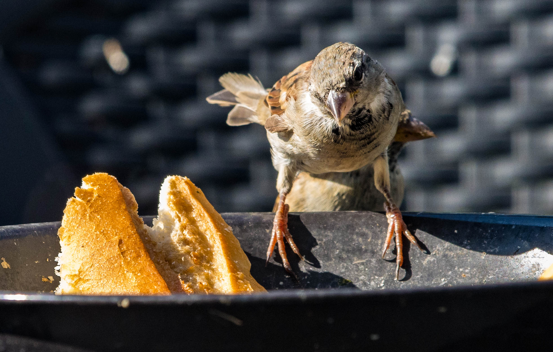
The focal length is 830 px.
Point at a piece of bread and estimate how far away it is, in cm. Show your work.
Position in the image: (146, 249)
Endpoints: (58, 231), (246, 257)
Size in the image = √((246 − 58)² + (257 − 231)²) = 190 px
Physical size ≈ 8.0 cm
Depth = focal length × physical size ÷ size in the image = 830 × 8.0 ÷ 190 = 34.9 cm
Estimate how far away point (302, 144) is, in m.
0.510
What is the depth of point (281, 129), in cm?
52.0
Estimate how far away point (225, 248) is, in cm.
36.4
